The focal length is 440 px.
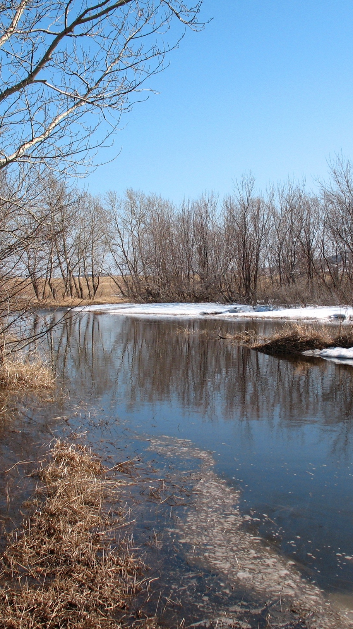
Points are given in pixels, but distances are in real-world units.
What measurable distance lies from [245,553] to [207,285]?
3540 centimetres

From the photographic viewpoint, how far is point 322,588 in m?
3.15

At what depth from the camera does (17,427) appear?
654 centimetres

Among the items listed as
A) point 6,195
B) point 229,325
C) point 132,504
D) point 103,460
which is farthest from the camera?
point 229,325

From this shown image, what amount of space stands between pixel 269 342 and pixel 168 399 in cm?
707

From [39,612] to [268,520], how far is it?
218cm

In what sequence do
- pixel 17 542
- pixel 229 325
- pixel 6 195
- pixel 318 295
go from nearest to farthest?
1. pixel 17 542
2. pixel 6 195
3. pixel 229 325
4. pixel 318 295

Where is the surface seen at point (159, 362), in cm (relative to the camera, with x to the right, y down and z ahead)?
(-47, 133, 1249)

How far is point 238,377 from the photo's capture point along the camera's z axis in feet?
34.6

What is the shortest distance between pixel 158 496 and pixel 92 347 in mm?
11217

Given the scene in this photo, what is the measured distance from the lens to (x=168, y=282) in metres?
41.0

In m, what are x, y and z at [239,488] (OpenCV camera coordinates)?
(0.66, 1.84, 4.70)

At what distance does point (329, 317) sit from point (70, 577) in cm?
2240

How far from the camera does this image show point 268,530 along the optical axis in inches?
153

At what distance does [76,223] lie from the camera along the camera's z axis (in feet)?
34.2

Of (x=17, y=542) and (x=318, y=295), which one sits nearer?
(x=17, y=542)

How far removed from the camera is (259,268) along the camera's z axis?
37799mm

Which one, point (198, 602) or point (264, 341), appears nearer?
point (198, 602)

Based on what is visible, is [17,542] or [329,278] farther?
[329,278]

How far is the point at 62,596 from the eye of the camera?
2.76 metres

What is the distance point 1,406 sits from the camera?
7.40 m

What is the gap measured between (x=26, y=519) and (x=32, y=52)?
4555mm

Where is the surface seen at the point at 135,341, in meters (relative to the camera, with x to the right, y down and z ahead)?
(-1.57, 1.01, 16.90)
